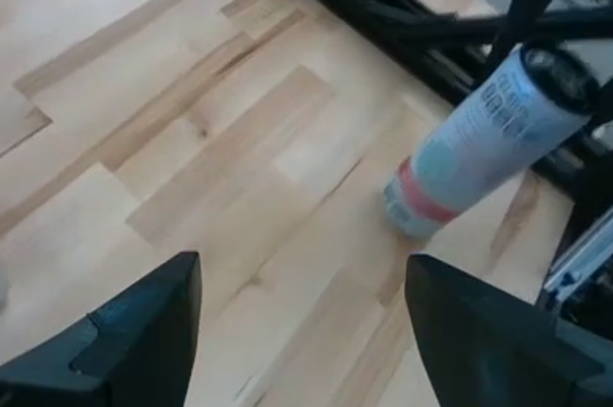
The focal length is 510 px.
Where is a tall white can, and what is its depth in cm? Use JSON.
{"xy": [530, 105], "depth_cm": 27.8}
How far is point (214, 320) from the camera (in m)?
0.325
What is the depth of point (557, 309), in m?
0.408
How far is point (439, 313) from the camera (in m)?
0.090
